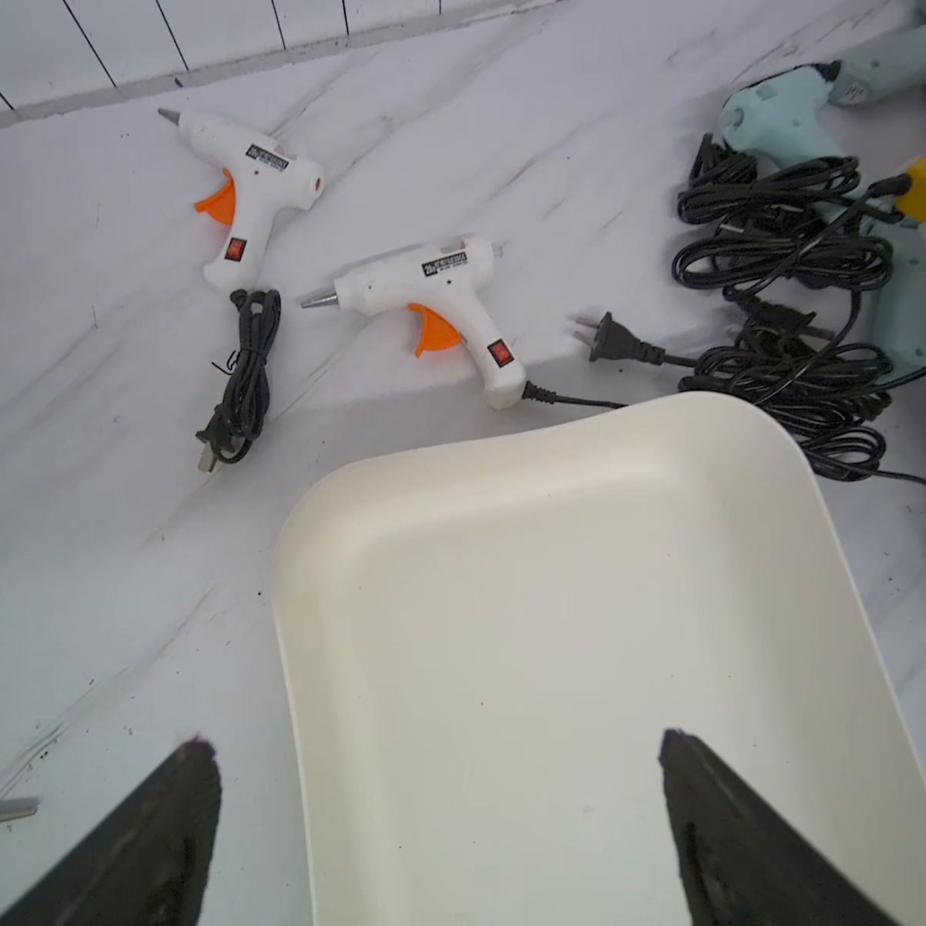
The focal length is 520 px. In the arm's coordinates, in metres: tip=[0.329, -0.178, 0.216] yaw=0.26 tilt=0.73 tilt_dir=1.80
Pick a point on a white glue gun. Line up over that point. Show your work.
White glue gun: pixel (274, 181)
Where the gripper would land: (411, 661)
Error right in the picture ≈ -0.092 m
Error up in the picture ≈ 0.283 m
Picture right, in the arm's axes = (cos(yaw), sin(yaw)) = (cos(0.26), sin(0.26)) = (0.966, 0.257)
Picture up, in the arm's axes = (-sin(yaw), cos(yaw)) = (-0.257, 0.966)
Move = error right × picture right + error up × picture up = -0.092 × (0.966, 0.257) + 0.283 × (-0.257, 0.966) = (-0.162, 0.250) m
New position = tip + move = (0.329, -0.178) + (-0.162, 0.250) = (0.167, 0.072) m
Length of the move = √((-0.162)² + 0.250²) = 0.298 m
Lined up to begin with (within 0.02 m)? 0.298 ≥ 0.02, so no
